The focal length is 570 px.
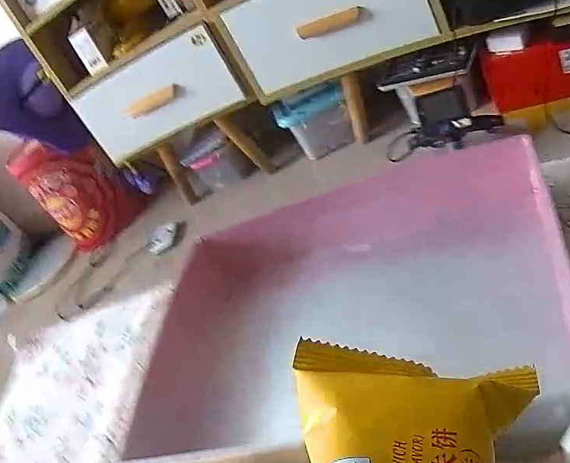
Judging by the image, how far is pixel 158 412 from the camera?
0.34 m

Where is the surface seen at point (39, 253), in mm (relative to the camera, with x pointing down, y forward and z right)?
(31, 1753, -802)

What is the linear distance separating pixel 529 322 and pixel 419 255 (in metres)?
0.10

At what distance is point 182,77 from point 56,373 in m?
0.76

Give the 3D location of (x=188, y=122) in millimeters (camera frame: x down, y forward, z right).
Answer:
(-235, 1197, -209)

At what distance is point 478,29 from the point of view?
96.6 cm

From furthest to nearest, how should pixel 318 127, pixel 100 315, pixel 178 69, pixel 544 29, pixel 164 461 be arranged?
1. pixel 318 127
2. pixel 178 69
3. pixel 544 29
4. pixel 100 315
5. pixel 164 461

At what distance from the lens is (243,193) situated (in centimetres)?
129.9

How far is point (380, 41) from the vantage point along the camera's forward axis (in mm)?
1023

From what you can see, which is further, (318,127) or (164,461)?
(318,127)

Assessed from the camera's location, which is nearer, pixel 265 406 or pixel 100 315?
pixel 265 406

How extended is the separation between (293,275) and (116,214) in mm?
1176

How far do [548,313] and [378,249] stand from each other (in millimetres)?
133

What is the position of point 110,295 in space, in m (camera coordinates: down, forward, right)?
(0.130, 1.286, -0.405)

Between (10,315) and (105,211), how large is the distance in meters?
0.48

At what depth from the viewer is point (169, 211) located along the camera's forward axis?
4.683 feet

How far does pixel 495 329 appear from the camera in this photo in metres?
0.29

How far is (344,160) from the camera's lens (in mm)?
1194

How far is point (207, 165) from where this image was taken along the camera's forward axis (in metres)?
1.32

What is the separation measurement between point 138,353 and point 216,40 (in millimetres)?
782

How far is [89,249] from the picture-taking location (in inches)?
60.05

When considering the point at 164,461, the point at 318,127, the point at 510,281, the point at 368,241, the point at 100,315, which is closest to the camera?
the point at 164,461

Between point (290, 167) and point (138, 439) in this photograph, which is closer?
point (138, 439)
